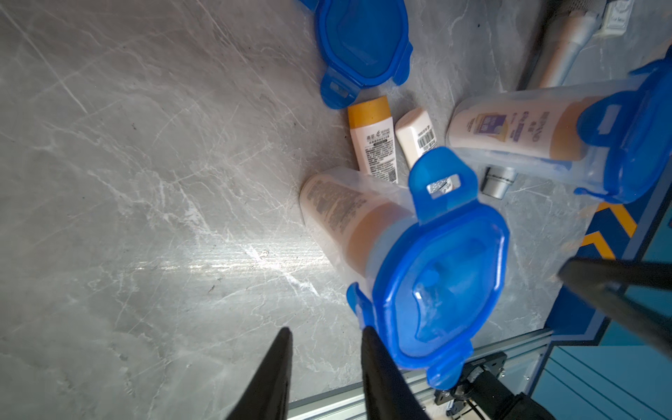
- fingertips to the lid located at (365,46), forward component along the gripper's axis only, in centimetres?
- Looks like 17.6cm.
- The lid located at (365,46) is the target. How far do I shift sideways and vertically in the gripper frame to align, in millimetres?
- The gripper should go 32mm right and 112mm up.
